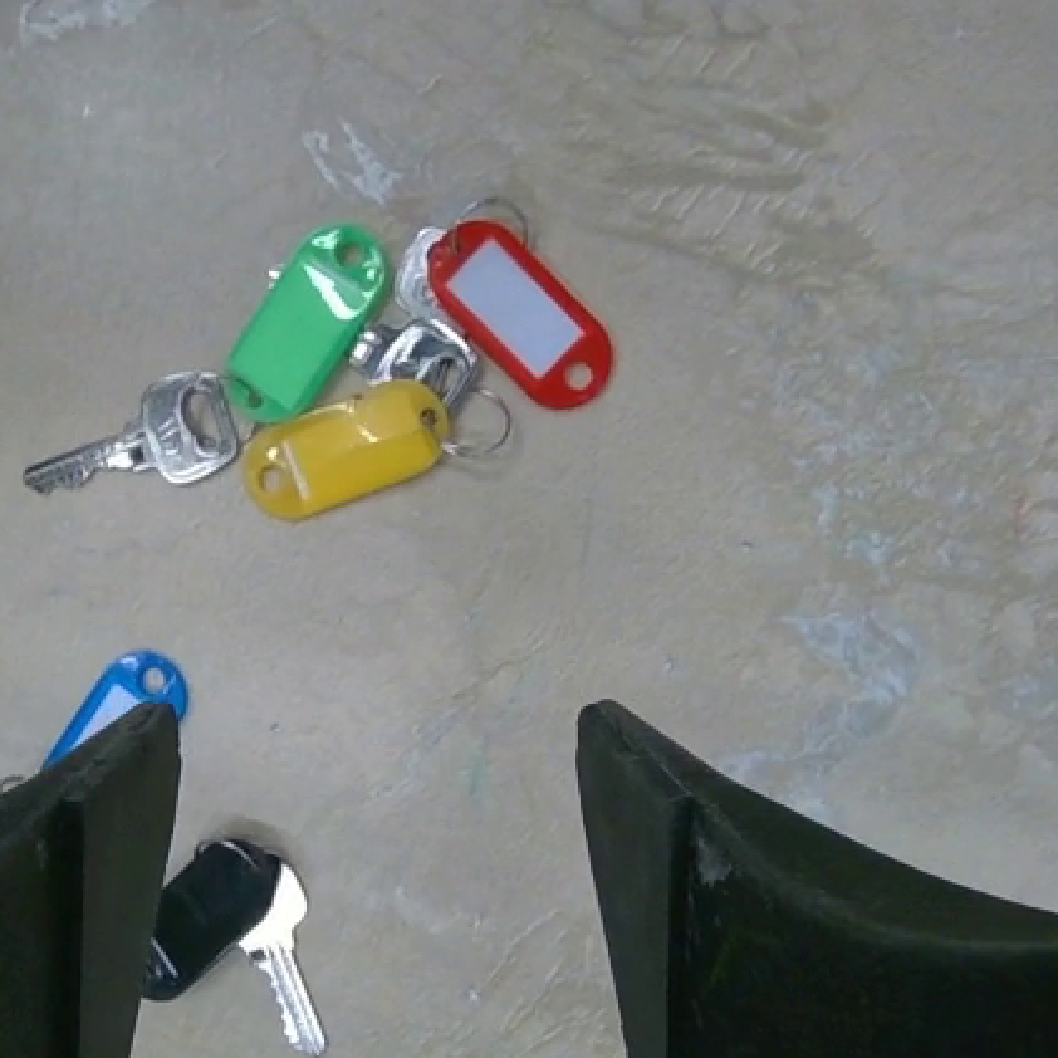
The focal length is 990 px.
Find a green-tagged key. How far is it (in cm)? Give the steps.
Location: (307, 322)
Edges: (241, 415), (369, 235)
Size in the image = sqrt((369 - 241)^2 + (415 - 235)^2) = 221 px
Real size: about 5.0 cm
Distance from the camera = focal length * real size / size in the image = 990 * 5.0 / 221 = 22.4 cm
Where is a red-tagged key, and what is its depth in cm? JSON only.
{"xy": [518, 307], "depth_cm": 21.9}
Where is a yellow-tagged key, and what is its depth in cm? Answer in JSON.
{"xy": [348, 448], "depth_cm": 22.5}
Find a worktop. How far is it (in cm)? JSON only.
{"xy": [895, 529], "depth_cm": 21.9}
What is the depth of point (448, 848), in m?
0.236
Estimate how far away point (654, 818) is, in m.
0.109
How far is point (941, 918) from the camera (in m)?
0.069
